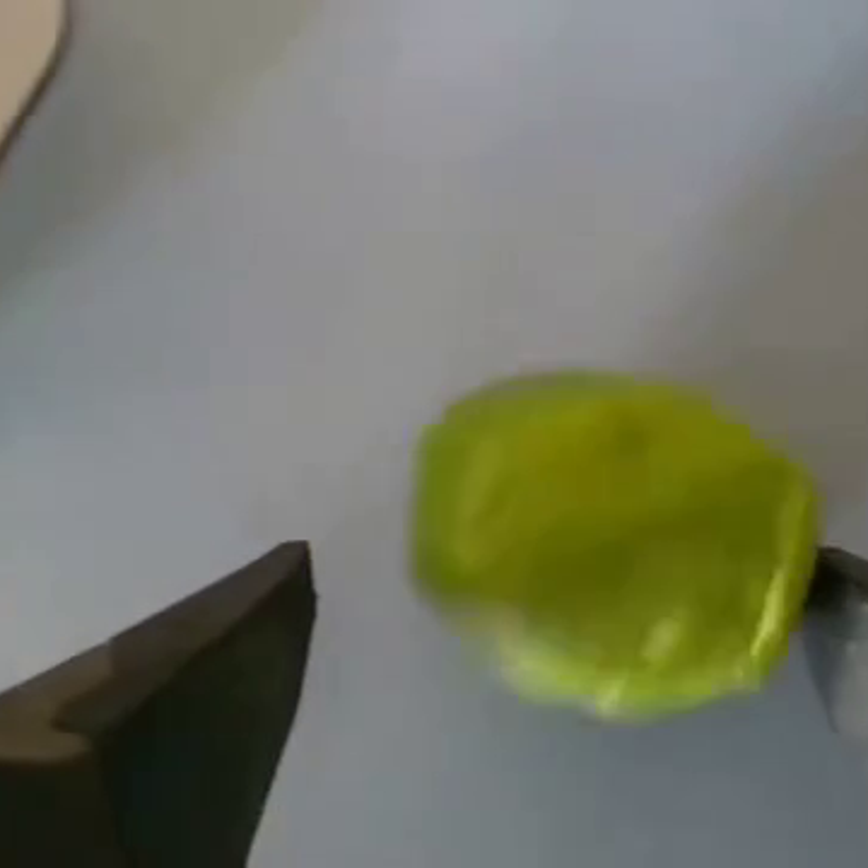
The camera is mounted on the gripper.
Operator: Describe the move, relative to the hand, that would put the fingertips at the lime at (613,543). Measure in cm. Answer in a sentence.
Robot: The lime at (613,543) is 0.4 cm right, 1.5 cm up and 1.9 cm back.
